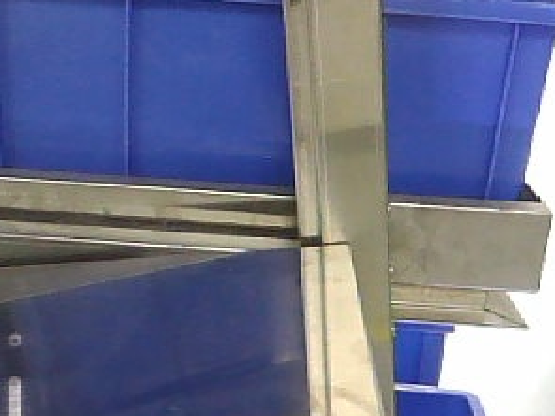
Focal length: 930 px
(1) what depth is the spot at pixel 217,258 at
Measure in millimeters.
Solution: 651 millimeters from the camera.
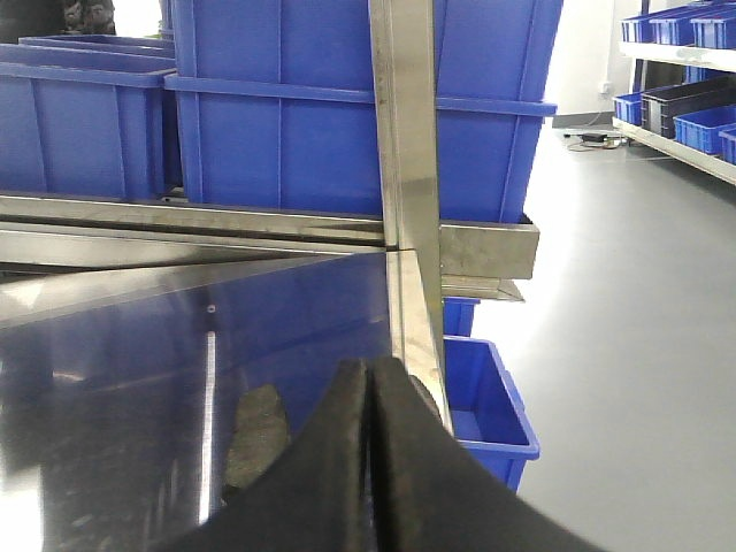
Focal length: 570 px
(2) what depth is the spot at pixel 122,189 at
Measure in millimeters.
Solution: 732 millimeters from the camera.
